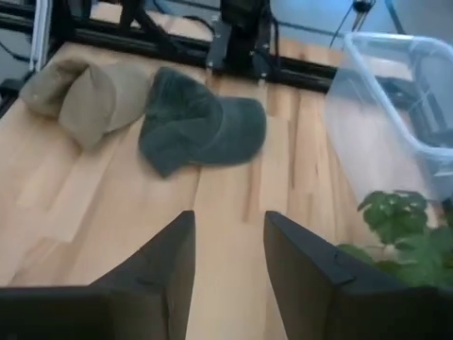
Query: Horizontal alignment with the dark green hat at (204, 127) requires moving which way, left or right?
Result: Left
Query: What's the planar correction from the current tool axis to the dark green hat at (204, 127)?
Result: Left by 1.1 centimetres, down by 4.7 centimetres
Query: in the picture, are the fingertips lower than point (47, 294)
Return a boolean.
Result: False
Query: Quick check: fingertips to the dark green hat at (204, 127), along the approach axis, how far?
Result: 36.6 centimetres
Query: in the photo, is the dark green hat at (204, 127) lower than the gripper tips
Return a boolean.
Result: False
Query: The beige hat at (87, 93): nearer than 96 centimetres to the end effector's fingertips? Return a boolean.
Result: True
